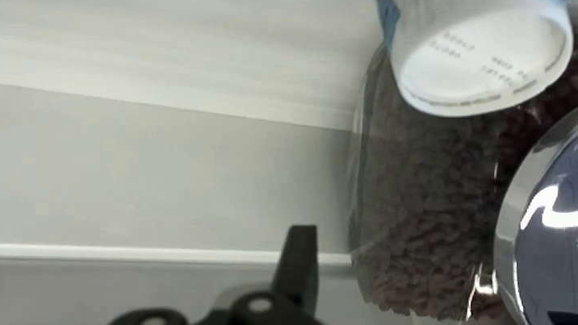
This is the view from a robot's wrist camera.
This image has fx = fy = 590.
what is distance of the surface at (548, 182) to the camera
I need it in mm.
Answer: 240 mm.
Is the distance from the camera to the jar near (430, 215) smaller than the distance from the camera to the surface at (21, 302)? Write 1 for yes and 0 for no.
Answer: 1
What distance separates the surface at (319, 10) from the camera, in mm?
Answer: 337 mm.
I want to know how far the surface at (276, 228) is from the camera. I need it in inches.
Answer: 15.9 in.
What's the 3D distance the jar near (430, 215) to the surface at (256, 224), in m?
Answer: 0.143 m.
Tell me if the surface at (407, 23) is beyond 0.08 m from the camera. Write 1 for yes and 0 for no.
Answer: 1
